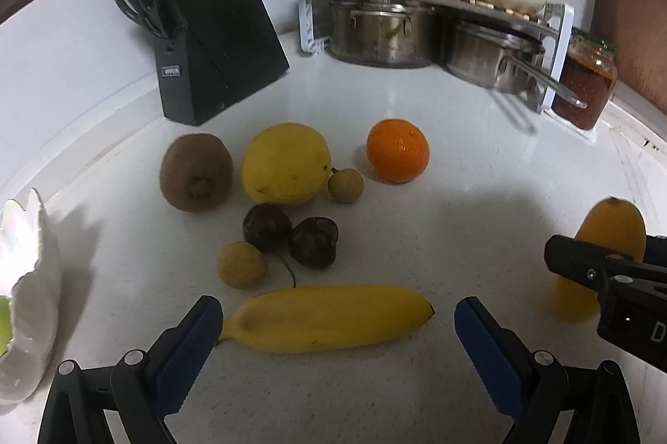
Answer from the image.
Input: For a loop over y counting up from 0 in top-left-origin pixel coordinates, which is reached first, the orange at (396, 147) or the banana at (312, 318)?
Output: the orange
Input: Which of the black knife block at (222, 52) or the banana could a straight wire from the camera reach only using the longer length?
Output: the black knife block
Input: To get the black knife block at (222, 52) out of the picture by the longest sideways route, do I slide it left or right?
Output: right
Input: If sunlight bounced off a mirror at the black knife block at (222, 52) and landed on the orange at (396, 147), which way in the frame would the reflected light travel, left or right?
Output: right
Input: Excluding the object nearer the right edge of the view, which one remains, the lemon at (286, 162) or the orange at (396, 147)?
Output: the lemon
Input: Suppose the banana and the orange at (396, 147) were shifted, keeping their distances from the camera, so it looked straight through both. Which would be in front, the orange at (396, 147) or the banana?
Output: the banana
